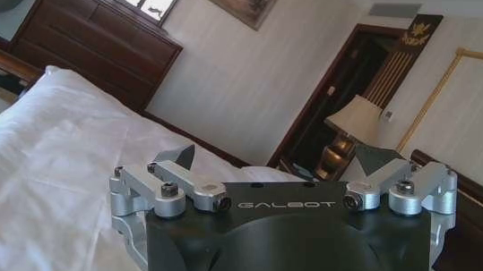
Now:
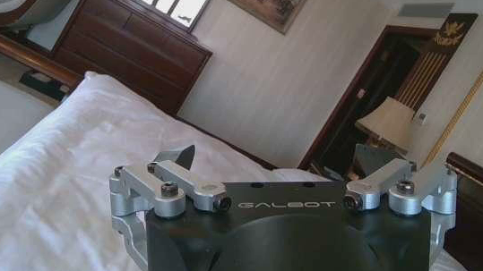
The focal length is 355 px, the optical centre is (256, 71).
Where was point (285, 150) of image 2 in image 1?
[254, 147]
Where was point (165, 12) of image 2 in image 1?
[134, 4]
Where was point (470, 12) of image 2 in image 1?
[435, 14]
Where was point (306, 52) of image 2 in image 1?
[277, 48]
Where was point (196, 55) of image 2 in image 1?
[166, 49]
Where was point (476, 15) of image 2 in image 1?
[441, 17]
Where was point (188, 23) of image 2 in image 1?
[159, 16]
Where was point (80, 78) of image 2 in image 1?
[39, 73]
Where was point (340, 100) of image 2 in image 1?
[310, 97]
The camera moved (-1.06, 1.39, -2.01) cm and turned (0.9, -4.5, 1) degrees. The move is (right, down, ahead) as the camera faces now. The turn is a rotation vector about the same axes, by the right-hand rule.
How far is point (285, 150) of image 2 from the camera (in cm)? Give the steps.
Match in image 1: (254, 147)
Lens distortion: small
With the camera's turn undone = (254, 147) rotated by (-0.9, 4.5, -1) degrees = (283, 153)
Parallax in y = 153 - 150 = 3 px, too small to triangulate
Depth by eye ≈ 390.5 cm
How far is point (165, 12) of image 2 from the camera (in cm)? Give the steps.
Match in image 1: (134, 4)
Lens distortion: small
With the camera's turn undone = (134, 4) rotated by (-0.9, 4.5, -1) degrees = (164, 13)
Parallax in x = 164 - 165 = -1 px, too small to triangulate
Depth by eye ≈ 334.7 cm
